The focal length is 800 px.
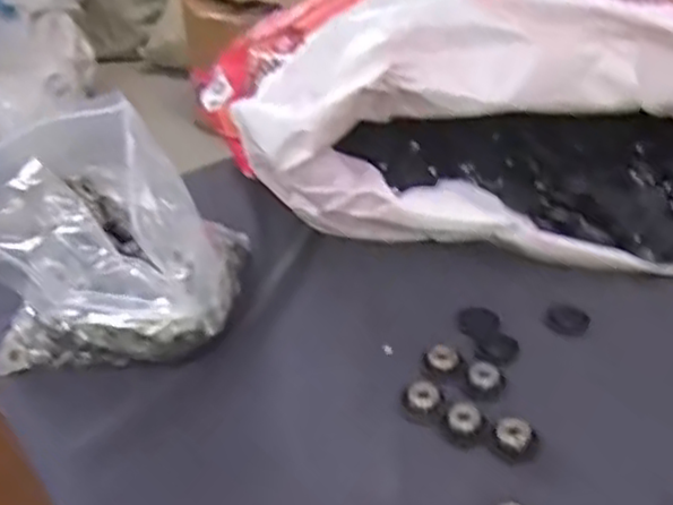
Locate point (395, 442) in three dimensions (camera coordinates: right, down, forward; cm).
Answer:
(3.9, 12.7, 53.6)

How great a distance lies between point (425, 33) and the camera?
2.039ft

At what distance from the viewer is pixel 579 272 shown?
0.691 meters

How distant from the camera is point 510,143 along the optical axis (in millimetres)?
755

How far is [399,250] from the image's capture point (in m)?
0.738

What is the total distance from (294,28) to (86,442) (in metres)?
0.527

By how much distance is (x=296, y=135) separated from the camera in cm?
62.8

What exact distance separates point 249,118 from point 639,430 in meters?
0.394

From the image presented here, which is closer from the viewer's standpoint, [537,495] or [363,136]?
[537,495]

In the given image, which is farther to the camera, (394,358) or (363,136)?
(363,136)

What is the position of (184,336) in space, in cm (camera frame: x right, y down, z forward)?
(-10.7, 5.9, 56.1)

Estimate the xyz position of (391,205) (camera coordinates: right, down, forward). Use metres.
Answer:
(0.046, -0.039, 0.664)

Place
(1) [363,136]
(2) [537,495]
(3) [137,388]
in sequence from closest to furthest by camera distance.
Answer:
(2) [537,495], (3) [137,388], (1) [363,136]

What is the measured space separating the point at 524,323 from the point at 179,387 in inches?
10.74

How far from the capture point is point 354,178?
69.2 cm

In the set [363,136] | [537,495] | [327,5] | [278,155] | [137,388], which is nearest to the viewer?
[537,495]

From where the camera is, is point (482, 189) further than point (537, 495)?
Yes

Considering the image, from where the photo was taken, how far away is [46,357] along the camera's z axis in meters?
0.611

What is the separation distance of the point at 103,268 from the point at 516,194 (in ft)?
1.236

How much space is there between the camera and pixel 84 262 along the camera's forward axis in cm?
61.2

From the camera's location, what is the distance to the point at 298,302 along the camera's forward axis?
66.7 centimetres

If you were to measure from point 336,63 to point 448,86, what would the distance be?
4.05 inches

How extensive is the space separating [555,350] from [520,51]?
0.233 metres
